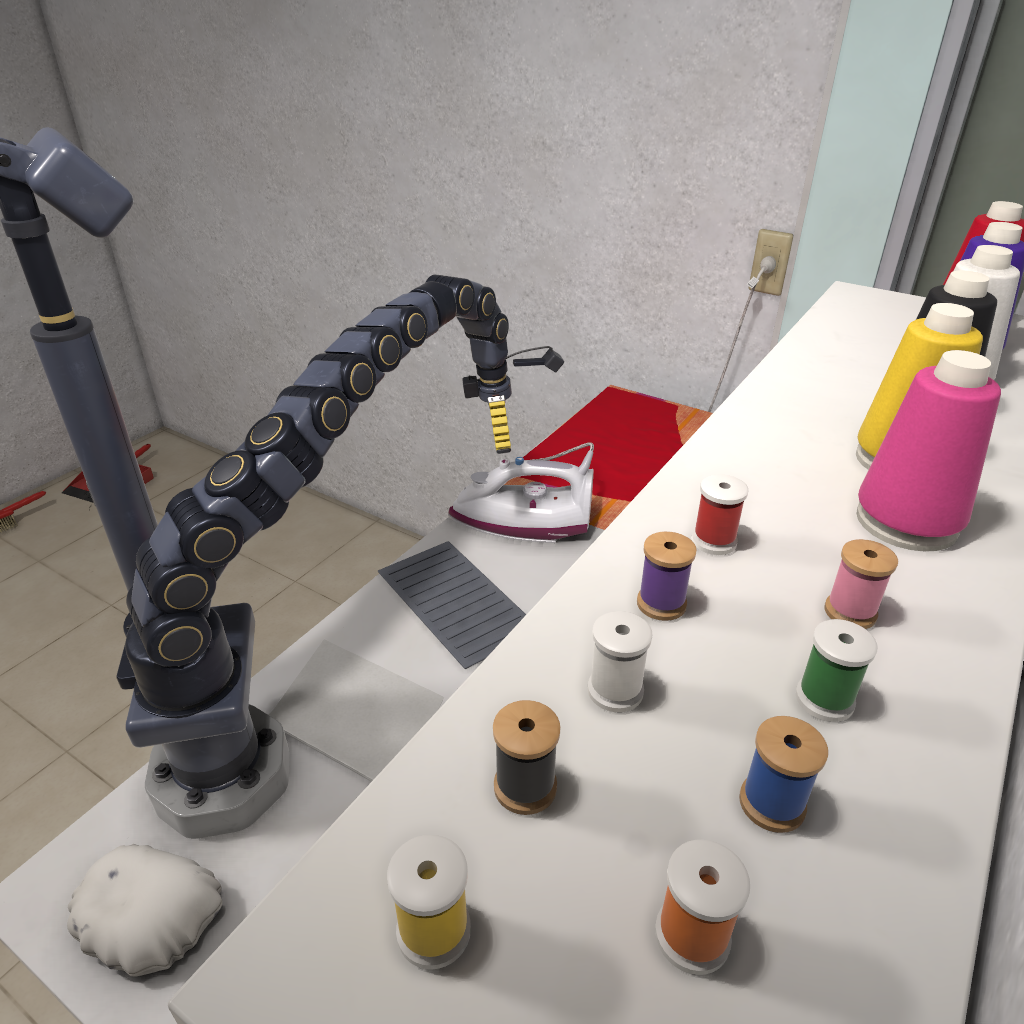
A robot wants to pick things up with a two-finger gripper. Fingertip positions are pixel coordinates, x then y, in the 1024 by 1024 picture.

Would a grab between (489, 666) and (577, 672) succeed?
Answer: No

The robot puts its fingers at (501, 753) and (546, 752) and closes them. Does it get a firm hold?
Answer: No

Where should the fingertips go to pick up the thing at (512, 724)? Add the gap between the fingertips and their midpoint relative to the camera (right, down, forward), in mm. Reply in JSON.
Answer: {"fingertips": [[468, 769], [581, 773]], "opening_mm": 49, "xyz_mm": [6, 113, 339]}

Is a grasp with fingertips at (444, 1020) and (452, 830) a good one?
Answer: Yes

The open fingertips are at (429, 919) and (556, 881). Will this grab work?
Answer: No

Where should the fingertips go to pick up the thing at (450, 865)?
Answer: [[363, 929], [497, 903]]

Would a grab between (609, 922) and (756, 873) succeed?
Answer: Yes

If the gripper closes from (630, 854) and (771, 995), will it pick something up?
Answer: Yes

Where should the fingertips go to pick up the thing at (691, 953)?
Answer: [[631, 891], [764, 949]]

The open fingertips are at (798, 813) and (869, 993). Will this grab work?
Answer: No

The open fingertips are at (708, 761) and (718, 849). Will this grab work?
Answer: No

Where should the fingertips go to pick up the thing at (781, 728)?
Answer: [[719, 764], [837, 814]]

